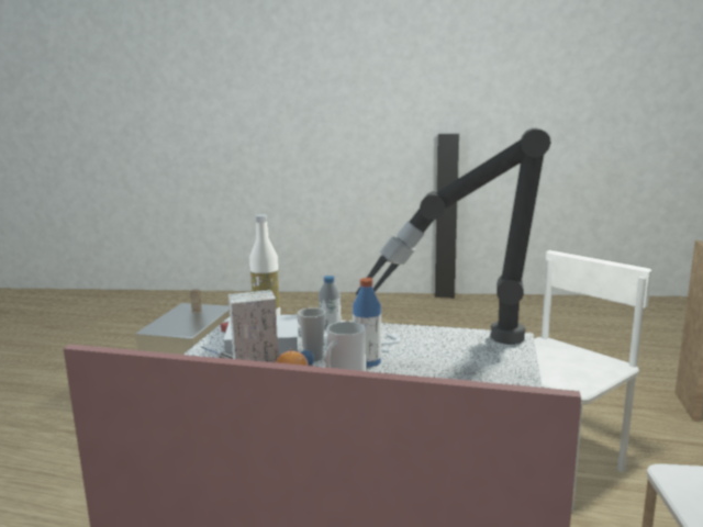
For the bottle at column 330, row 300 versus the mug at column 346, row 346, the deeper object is the bottle.
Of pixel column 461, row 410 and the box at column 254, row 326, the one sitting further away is the box at column 254, row 326.
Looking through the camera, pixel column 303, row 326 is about 53.9 in away.
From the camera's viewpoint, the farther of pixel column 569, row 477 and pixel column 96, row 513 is pixel column 96, row 513.
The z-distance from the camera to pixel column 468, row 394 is 34.6 in.
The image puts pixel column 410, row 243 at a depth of 59.7 in.
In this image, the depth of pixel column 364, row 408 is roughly 36.3 in.
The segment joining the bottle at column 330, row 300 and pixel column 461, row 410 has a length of 28.6 in.
